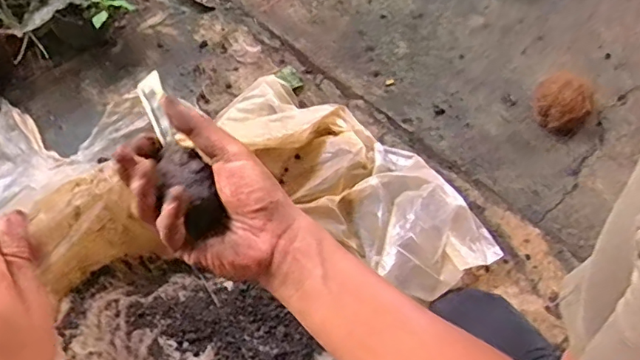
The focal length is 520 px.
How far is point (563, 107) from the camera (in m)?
0.796
